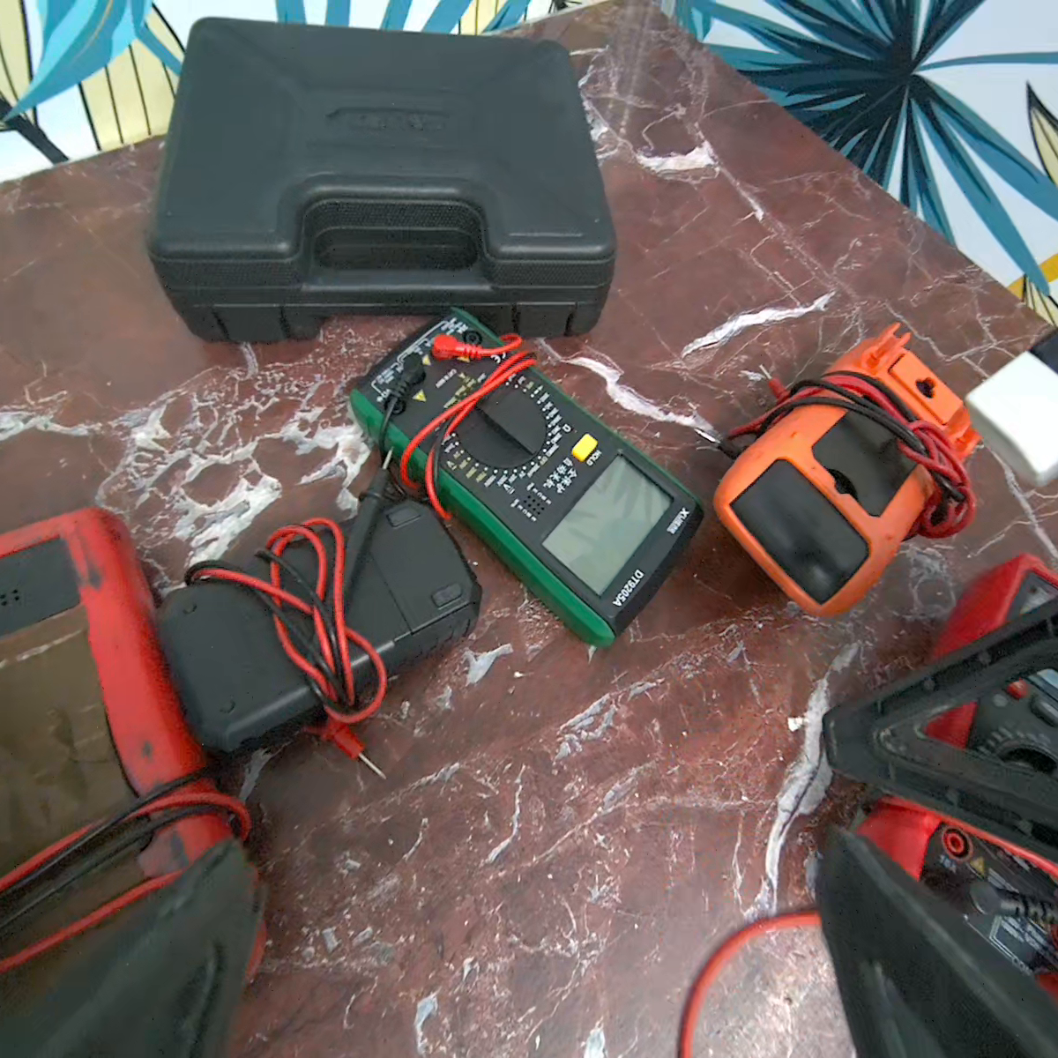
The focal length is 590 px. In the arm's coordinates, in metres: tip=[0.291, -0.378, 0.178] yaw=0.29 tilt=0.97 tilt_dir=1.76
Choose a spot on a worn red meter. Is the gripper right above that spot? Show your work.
Worn red meter: pixel (13, 688)
Spot straight below the gripper: (480, 864)
Offset right in the image: about -0.172 m
Offset up in the image: about 0.051 m
Image right, in the arm's axes = (cos(yaw), sin(yaw)) = (cos(0.29), sin(0.29)) = (0.958, 0.286)
Image up, in the arm's axes = (-sin(yaw), cos(yaw)) = (-0.286, 0.958)
Move = offset right * image right + offset up * image up = -0.172 * (0.958, 0.286) + 0.051 * (-0.286, 0.958) = (-0.179, 0.000) m
New position = tip + move = (0.291, -0.378) + (-0.179, 0.000) = (0.112, -0.378) m
Length of the move = sqrt((-0.179)^2 + 0.000^2) = 0.179 m
Lined up (within 0.02 m)? 0.179 >= 0.02, so no
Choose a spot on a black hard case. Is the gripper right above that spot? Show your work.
Black hard case: pixel (381, 165)
Spot straight below the gripper: (480, 864)
Offset right in the image: about -0.070 m
Offset up in the image: about 0.301 m
Image right, in the arm's axes = (cos(yaw), sin(yaw)) = (cos(0.29), sin(0.29)) = (0.958, 0.286)
Image up, in the arm's axes = (-sin(yaw), cos(yaw)) = (-0.286, 0.958)
Move = offset right * image right + offset up * image up = -0.070 * (0.958, 0.286) + 0.301 * (-0.286, 0.958) = (-0.153, 0.268) m
New position = tip + move = (0.291, -0.378) + (-0.153, 0.268) = (0.138, -0.110) m
Length of the move = sqrt((-0.153)^2 + 0.268^2) = 0.309 m
Lined up (within 0.02 m)? 0.309 >= 0.02, so no
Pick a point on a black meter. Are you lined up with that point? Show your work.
Black meter: pixel (237, 667)
Spot straight below the gripper: (480, 864)
Offset right in the image: about -0.096 m
Offset up in the image: about 0.060 m
Image right, in the arm's axes = (cos(yaw), sin(yaw)) = (cos(0.29), sin(0.29)) = (0.958, 0.286)
Image up, in the arm's axes = (-sin(yaw), cos(yaw)) = (-0.286, 0.958)
Move = offset right * image right + offset up * image up = -0.096 * (0.958, 0.286) + 0.060 * (-0.286, 0.958) = (-0.109, 0.030) m
New position = tip + move = (0.291, -0.378) + (-0.109, 0.030) = (0.182, -0.348) m
Length of the move = sqrt((-0.109)^2 + 0.030^2) = 0.113 m
Lined up (within 0.02 m)? 0.113 >= 0.02, so no
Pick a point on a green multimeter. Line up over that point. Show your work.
Green multimeter: pixel (536, 487)
Spot straight below the gripper: (480, 864)
Offset right in the image: about 0.017 m
Offset up in the image: about 0.146 m
Image right, in the arm's axes = (cos(yaw), sin(yaw)) = (cos(0.29), sin(0.29)) = (0.958, 0.286)
Image up, in the arm's axes = (-sin(yaw), cos(yaw)) = (-0.286, 0.958)
Move = offset right * image right + offset up * image up = 0.017 * (0.958, 0.286) + 0.146 * (-0.286, 0.958) = (-0.025, 0.145) m
New position = tip + move = (0.291, -0.378) + (-0.025, 0.145) = (0.266, -0.233) m
Length of the move = sqrt((-0.025)^2 + 0.145^2) = 0.147 m
Already lined up (within 0.02 m)? 0.147 >= 0.02, so no
